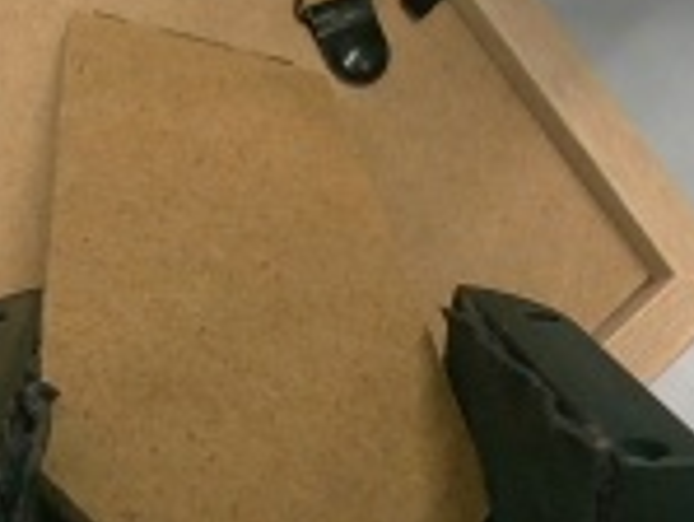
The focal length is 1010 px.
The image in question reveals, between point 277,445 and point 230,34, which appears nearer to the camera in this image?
point 277,445

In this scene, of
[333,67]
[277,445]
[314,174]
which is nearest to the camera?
[277,445]

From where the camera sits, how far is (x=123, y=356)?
0.080 metres

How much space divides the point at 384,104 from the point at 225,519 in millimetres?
70

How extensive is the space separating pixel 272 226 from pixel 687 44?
145 millimetres

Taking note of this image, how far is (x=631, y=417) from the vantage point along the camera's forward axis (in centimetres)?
7.4

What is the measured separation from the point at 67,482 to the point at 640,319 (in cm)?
8.7

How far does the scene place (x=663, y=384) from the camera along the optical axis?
0.171 m

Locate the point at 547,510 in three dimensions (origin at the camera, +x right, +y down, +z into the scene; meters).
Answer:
(0.014, 0.018, 0.075)

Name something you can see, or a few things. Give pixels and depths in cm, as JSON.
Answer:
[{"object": "black hanging hook", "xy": [333, 2], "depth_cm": 12.9}]

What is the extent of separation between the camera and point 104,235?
0.088 metres

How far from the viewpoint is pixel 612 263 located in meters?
0.140

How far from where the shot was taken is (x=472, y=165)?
0.438 ft

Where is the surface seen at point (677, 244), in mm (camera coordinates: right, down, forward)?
(42, -2, 141)

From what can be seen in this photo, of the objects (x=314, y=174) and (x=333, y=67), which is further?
(x=333, y=67)

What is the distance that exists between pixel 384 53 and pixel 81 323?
0.212 feet

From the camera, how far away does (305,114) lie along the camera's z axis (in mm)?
115

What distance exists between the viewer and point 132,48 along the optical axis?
0.112 metres
